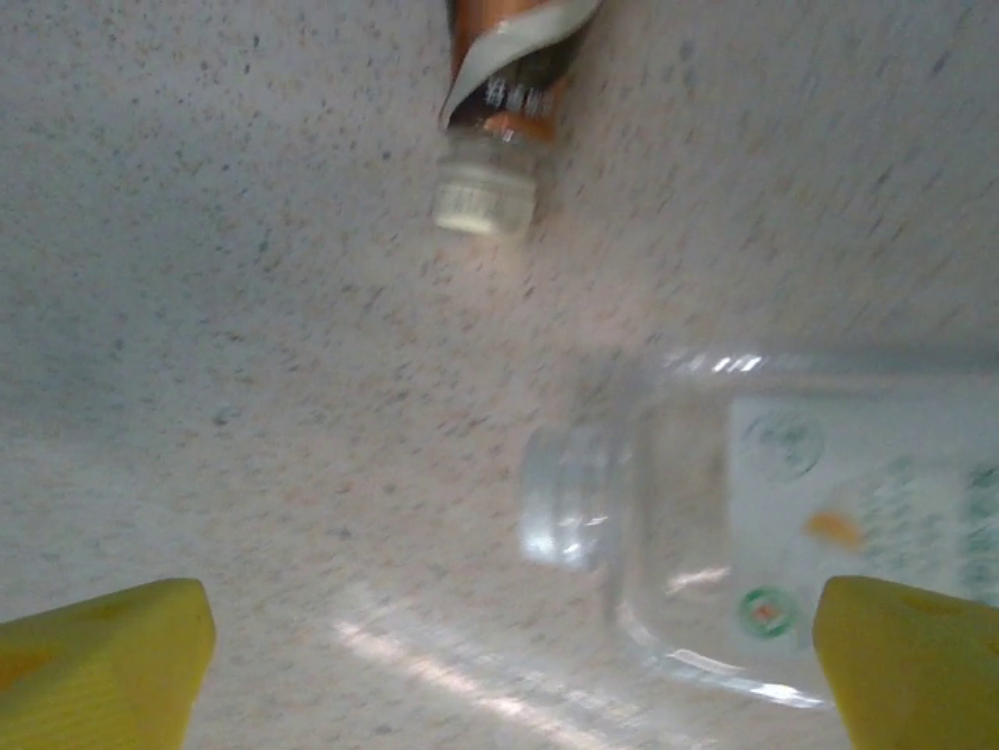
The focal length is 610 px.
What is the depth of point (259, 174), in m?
0.245
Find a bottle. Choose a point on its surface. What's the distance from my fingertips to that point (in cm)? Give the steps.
Where the fingertips would meet: at (510, 608), depth ~ 9.3 cm
Bottle: at (743, 477), depth ~ 19.0 cm
Ahead = object depth - fingertip depth = 19.0 - 9.3 = 9.7 cm
Right of the fingertips ~ 7.4 cm
Down from the fingertips ~ -0.5 cm
Distance = sqrt(ahead**2 + right**2 + down**2) = sqrt(9.7**2 + 7.4**2 + (-0.5)**2) = 12.2 cm
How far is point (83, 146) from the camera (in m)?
0.273
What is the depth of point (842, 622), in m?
0.087
